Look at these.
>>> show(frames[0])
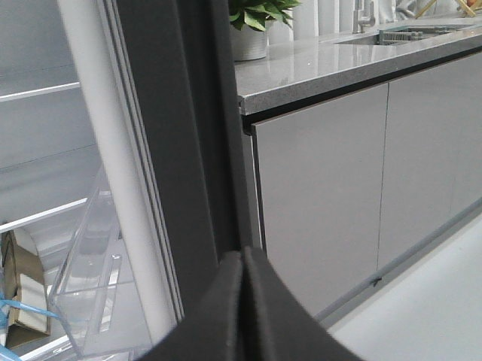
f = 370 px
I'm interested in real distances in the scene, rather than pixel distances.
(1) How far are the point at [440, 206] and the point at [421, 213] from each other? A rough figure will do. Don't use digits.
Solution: five inches
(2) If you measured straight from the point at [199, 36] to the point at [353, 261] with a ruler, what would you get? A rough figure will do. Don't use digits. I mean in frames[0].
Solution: forty-two inches
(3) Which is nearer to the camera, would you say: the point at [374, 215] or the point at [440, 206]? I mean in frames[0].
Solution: the point at [374, 215]
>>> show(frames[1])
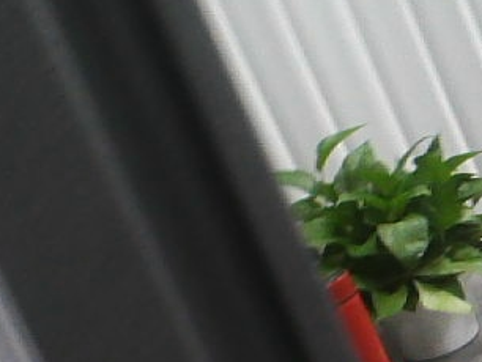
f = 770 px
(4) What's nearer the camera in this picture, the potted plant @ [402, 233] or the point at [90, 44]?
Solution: the point at [90, 44]
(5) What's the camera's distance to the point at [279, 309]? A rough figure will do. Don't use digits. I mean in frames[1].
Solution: seven inches
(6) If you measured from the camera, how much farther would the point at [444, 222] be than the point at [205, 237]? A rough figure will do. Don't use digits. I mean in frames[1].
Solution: thirty-six inches
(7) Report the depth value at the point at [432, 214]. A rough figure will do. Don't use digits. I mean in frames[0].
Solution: fifty-three inches
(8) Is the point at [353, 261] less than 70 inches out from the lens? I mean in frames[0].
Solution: yes
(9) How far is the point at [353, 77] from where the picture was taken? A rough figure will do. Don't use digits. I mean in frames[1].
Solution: sixty inches
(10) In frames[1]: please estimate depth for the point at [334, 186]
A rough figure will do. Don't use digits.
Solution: forty-seven inches
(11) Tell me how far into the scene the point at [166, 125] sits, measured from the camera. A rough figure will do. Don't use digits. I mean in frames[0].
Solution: eight inches
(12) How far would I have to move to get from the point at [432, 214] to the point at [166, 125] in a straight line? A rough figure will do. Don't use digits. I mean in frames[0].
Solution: fifty-three inches
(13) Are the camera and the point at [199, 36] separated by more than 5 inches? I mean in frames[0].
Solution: yes
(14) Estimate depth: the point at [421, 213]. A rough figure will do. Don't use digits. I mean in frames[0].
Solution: fifty-one inches
